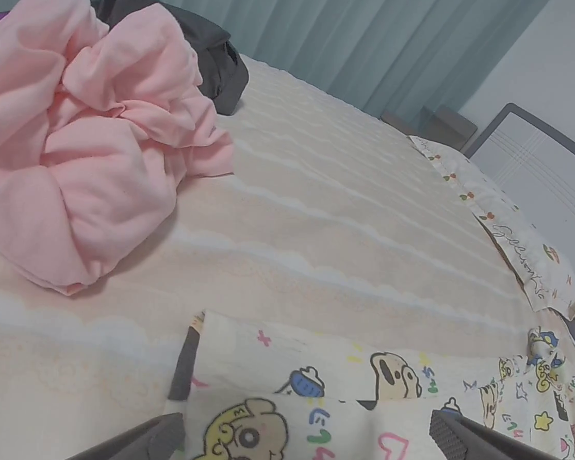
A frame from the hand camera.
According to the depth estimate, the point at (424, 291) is 0.233 meters from the camera.
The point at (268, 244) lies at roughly 0.184 meters from the camera.
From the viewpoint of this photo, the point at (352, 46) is 1.133 meters away.
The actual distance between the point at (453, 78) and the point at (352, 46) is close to 0.603 meters.
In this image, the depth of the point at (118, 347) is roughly 0.092 meters.
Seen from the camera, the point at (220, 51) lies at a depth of 0.313 meters.
